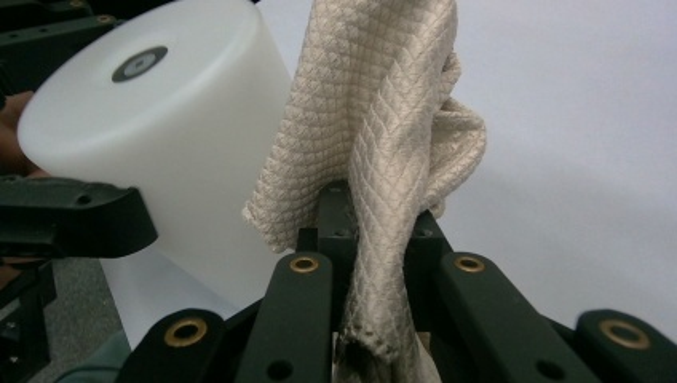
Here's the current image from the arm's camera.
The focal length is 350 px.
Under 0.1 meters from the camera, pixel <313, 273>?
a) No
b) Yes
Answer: b
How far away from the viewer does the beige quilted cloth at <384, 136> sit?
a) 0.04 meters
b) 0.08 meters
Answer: b
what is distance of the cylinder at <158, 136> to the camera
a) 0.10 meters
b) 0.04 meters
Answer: a
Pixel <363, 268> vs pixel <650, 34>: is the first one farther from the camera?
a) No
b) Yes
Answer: a
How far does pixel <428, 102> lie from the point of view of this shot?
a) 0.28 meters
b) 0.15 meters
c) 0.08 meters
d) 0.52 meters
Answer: c
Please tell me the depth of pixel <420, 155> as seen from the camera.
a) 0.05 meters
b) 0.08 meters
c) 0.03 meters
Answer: b
